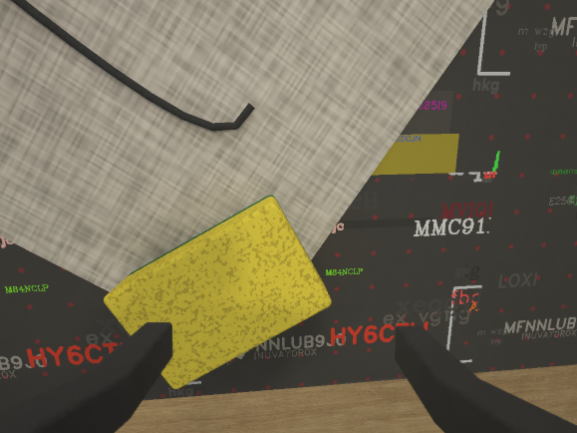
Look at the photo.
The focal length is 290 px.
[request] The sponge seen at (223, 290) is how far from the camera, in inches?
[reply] 6 in
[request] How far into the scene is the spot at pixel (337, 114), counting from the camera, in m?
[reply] 0.18 m
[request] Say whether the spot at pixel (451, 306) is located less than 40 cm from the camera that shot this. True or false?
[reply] True
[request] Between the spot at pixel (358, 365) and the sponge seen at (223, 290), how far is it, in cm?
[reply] 13 cm
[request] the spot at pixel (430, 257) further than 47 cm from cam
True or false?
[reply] False
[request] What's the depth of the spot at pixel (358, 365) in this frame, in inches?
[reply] 9 in
